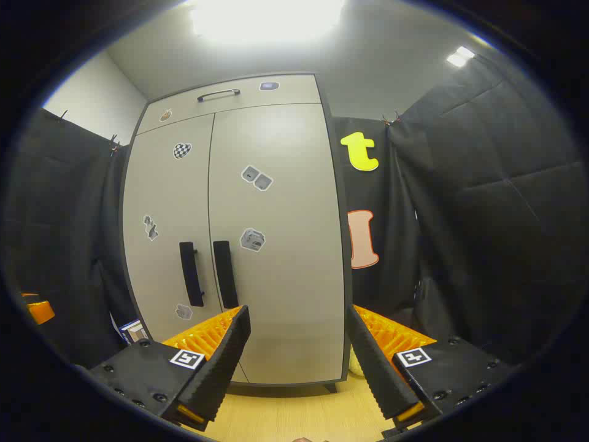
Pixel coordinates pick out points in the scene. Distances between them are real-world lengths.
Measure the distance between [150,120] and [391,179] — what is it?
3.690 feet

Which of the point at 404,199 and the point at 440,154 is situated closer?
the point at 440,154

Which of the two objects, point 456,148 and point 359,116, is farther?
point 359,116

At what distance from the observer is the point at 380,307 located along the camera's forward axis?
0.869 m

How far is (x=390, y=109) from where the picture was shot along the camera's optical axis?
104.4cm

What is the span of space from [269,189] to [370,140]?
94.9 cm

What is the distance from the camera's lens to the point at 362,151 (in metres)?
0.993

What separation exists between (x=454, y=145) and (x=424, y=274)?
27.63 inches

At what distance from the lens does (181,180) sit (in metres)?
0.371

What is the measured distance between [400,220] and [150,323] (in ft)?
3.784

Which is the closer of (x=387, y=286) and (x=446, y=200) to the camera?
(x=446, y=200)

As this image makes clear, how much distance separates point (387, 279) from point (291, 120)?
0.913 metres

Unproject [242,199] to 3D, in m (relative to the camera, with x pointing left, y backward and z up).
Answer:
(0.096, -0.351, 0.045)

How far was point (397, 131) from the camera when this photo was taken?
0.952 m

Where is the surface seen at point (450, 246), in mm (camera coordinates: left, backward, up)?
(-656, -638, -117)

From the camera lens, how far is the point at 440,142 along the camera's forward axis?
0.619 m

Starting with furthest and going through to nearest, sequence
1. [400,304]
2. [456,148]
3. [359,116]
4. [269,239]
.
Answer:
1. [359,116]
2. [400,304]
3. [456,148]
4. [269,239]

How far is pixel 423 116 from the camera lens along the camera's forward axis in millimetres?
697

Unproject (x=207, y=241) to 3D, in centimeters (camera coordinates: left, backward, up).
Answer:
(17.1, -35.8, -4.5)

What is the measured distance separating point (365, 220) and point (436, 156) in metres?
0.490

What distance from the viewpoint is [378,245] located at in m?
0.904

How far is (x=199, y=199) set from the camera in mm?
365

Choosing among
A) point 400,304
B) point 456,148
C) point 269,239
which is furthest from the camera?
point 400,304
